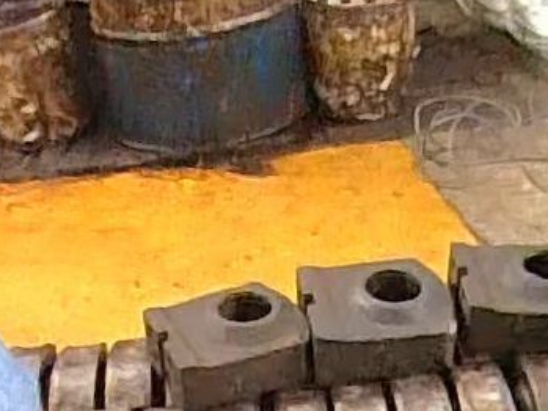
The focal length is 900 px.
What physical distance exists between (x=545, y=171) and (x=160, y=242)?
2.937ft

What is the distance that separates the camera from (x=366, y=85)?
2.542 m

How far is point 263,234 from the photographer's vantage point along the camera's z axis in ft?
6.555

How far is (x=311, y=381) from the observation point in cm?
113.7

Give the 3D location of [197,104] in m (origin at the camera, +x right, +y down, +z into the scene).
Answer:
(-0.212, -0.280, 2.463)

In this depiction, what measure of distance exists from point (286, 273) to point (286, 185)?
0.414m

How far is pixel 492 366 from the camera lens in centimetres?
113.5

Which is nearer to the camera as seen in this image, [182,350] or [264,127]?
[182,350]

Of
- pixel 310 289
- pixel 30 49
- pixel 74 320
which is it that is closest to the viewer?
pixel 310 289

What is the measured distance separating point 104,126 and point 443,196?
1026 mm

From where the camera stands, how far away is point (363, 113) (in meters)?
2.585

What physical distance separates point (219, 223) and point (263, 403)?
40.07 inches

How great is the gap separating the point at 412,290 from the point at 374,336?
93 millimetres

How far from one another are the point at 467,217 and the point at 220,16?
80.2 cm

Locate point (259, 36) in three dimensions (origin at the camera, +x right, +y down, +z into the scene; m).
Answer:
(-0.037, -0.445, 2.356)

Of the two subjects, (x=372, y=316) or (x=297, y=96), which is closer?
(x=372, y=316)

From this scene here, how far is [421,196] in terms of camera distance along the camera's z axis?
2.059 meters

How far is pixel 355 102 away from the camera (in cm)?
256.8

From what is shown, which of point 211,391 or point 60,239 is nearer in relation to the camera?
point 211,391

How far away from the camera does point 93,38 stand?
2.420 meters

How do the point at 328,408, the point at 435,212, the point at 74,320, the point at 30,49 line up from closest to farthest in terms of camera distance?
the point at 328,408 → the point at 74,320 → the point at 435,212 → the point at 30,49

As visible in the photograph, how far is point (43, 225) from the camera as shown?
2.171 m

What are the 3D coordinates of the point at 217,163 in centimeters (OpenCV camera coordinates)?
(-15.9, -11.7, 250.8)
